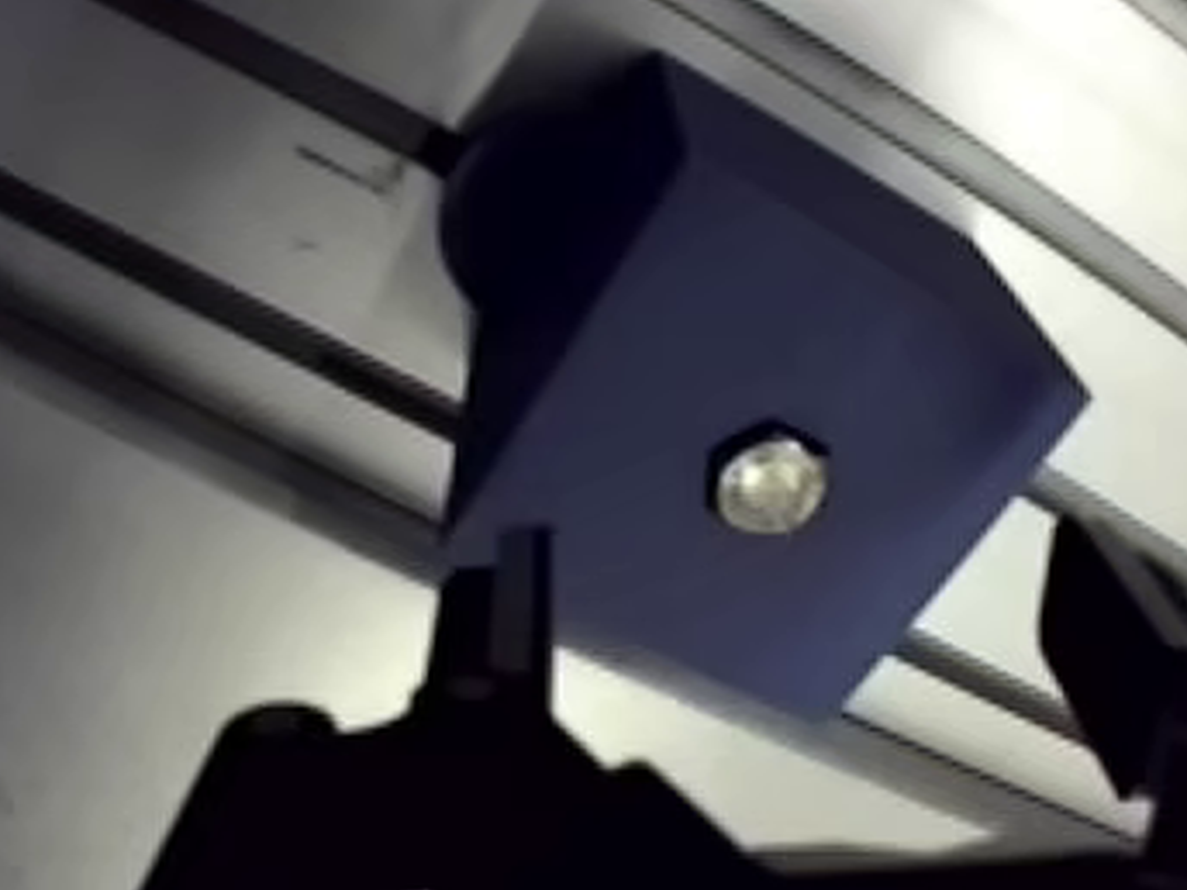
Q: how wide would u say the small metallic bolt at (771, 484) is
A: The small metallic bolt at (771, 484): about 1.7 cm.
